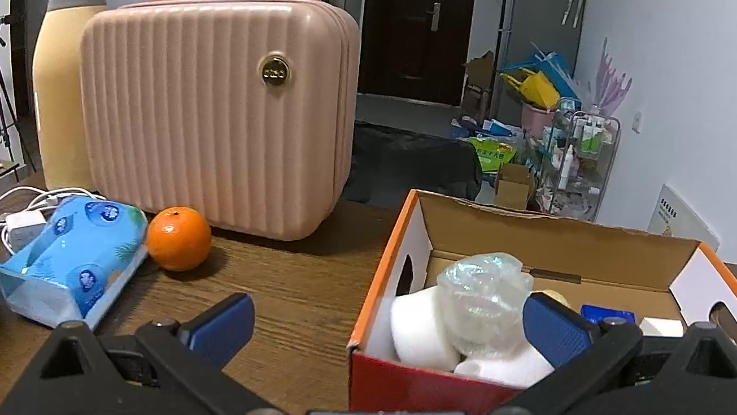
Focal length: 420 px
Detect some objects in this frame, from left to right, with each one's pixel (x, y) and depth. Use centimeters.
- orange fruit: [179, 239]; 33.9 cm
- white paper roll: [420, 338]; 25.2 cm
- crumpled plastic bag: [483, 298]; 23.7 cm
- small brown cardboard box: [515, 185]; 202.6 cm
- white paper roll: [527, 367]; 23.7 cm
- blue tissue pack: [594, 314]; 32.0 cm

